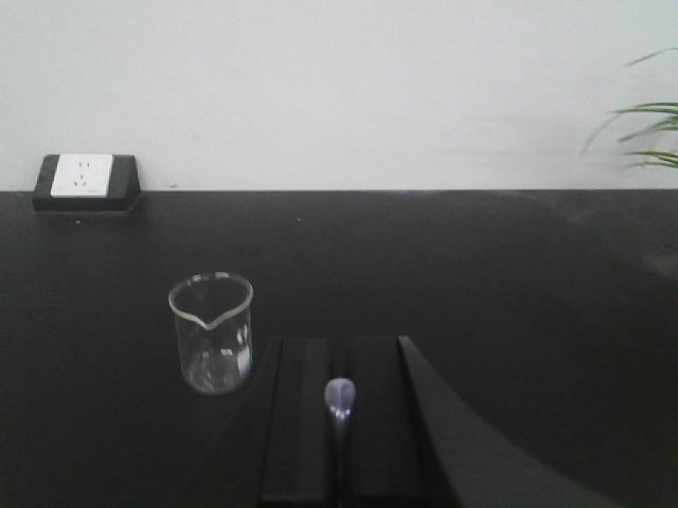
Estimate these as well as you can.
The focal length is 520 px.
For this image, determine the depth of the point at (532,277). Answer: Maybe 70.2cm.
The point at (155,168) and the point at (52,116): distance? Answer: 17.4cm
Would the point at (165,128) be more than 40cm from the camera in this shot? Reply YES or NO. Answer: YES
